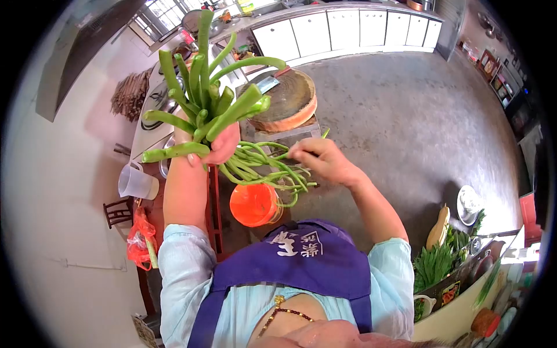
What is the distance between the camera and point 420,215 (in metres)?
1.067

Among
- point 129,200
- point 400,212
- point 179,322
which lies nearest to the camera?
point 179,322

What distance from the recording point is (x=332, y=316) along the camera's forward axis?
17.1 centimetres

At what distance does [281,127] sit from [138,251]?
3.892ft

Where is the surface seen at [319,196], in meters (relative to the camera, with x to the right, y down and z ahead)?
(0.343, 0.096, 1.385)

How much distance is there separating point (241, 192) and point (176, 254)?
0.973m

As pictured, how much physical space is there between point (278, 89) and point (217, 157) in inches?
30.12

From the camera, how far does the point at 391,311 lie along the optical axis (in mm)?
147

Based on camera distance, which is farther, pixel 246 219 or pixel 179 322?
pixel 246 219

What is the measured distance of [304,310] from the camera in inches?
7.34

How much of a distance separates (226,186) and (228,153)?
161.1 centimetres

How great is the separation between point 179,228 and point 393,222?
408mm

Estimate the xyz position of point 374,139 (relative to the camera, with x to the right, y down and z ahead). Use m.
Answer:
(0.868, -0.394, 1.367)

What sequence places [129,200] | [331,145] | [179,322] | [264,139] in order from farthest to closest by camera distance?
[129,200]
[264,139]
[331,145]
[179,322]

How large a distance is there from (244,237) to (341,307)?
138.3cm

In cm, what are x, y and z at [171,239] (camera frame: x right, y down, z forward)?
(-17.4, 9.1, 25.0)

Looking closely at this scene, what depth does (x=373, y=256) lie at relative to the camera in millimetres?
315

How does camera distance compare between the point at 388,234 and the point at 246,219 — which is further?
the point at 246,219

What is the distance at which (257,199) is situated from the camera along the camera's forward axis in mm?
1267

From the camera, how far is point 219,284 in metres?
0.227

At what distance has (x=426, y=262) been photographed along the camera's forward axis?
764mm

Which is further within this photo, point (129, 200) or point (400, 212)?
point (129, 200)

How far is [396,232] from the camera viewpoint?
0.298 metres
